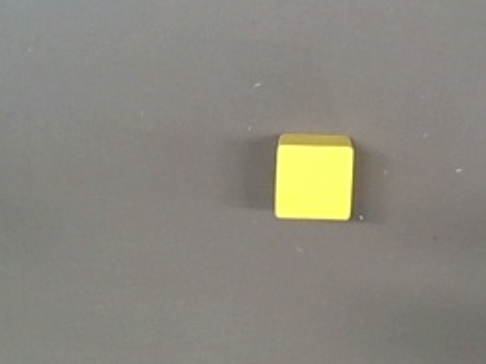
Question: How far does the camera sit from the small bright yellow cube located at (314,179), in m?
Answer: Close to 0.466 m.

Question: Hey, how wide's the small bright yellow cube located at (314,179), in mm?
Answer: Just about 48 mm.

